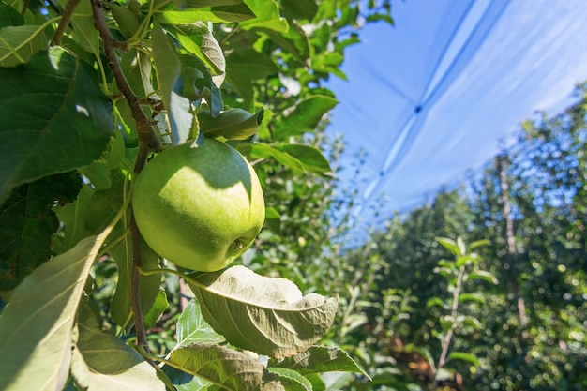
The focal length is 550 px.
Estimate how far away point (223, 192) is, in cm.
30.5
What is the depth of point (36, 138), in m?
0.267
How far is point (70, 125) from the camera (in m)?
0.287
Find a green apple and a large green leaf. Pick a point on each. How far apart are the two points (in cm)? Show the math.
Green apple: pixel (199, 204), depth ~ 29.9 cm
Large green leaf: pixel (262, 311), depth ~ 33.0 cm
Difference across the image ~ 7.2 cm
Depth difference = 33.0 - 29.9 = 3.1 cm
Straight-line distance = sqrt(difference across the image**2 + depth difference**2) = sqrt(7.2**2 + 3.1**2) = 7.8 cm
